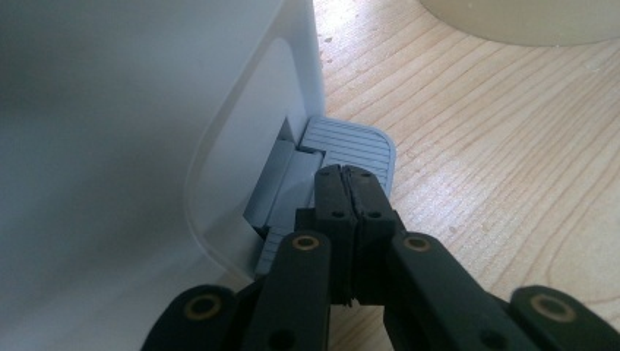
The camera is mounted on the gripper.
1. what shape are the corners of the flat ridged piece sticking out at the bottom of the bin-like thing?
the corners are rounded.
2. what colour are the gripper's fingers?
the gripper's fingers are black.
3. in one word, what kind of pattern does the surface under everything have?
woodgrain
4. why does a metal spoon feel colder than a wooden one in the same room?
metal conducts heat away from your hand faster than wood does.
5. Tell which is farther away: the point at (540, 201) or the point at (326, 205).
the point at (540, 201)
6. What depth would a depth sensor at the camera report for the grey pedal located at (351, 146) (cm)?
around 12.4 centimeters
